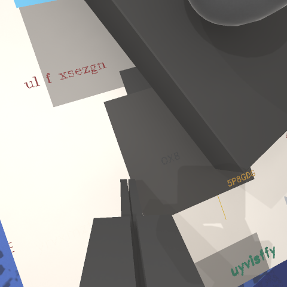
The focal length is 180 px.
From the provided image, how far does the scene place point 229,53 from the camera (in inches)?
4.83

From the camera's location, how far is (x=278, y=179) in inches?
6.47

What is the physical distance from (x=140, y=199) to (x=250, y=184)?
96 mm

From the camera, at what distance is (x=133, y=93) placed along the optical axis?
136 millimetres

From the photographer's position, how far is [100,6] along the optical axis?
118mm

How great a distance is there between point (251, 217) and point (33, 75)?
0.20 m

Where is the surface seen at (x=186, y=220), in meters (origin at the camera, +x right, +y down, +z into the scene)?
(0.033, 0.061, 0.141)

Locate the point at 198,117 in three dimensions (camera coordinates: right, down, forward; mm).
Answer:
(35, -17, 118)

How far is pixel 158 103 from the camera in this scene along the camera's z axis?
141 mm

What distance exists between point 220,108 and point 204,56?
1.39 inches

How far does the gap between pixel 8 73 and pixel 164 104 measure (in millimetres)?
116

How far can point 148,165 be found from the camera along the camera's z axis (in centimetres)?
13.6

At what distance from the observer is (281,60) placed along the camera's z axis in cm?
13.3

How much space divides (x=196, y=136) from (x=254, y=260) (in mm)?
115

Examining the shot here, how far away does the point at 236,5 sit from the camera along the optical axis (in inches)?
3.39

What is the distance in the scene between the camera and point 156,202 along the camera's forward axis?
0.14m

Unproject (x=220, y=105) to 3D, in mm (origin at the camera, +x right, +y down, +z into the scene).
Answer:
(50, -25, 119)
